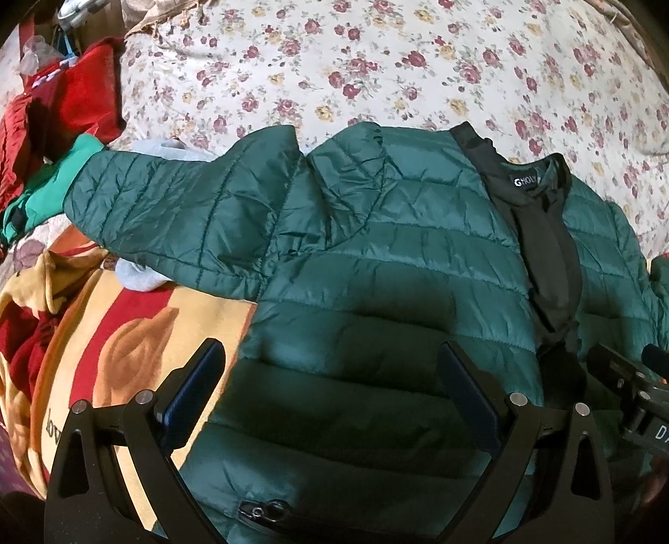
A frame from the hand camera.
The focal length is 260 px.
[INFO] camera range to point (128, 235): 22.4 cm
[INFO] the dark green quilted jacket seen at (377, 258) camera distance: 20.1 cm
